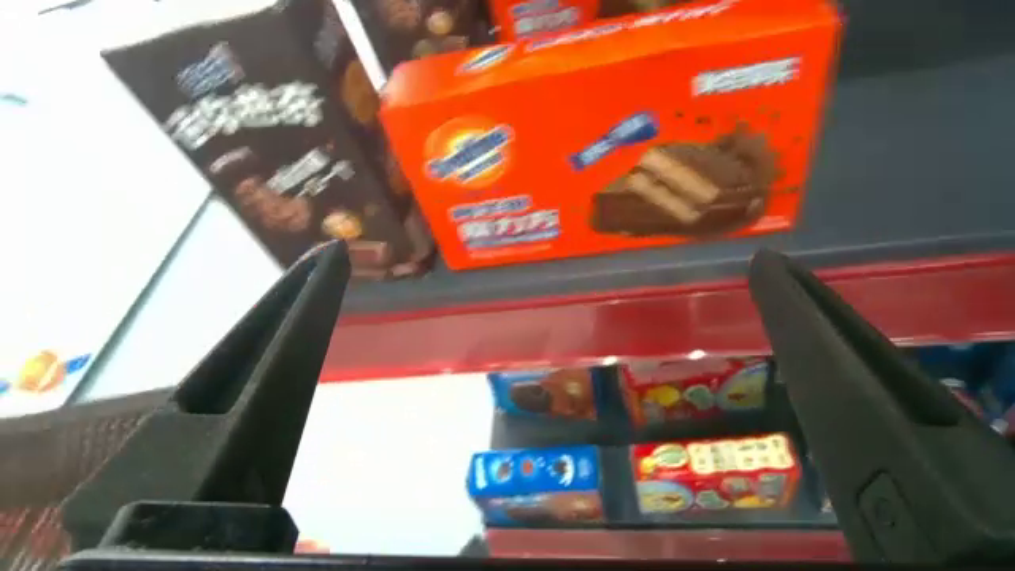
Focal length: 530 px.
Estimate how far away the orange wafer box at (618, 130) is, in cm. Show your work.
Real span ≈ 16.5 cm
Edge pixels: (399, 157), (821, 106)
Span in the image = √((821 - 399)² + (157 - 106)²) = 425 px
Distance from the camera = focal length · real span / span in the image = 530 · 16.5 / 425 = 20.6 cm
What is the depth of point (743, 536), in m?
0.527
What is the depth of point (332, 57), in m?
0.205
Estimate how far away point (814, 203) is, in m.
0.253
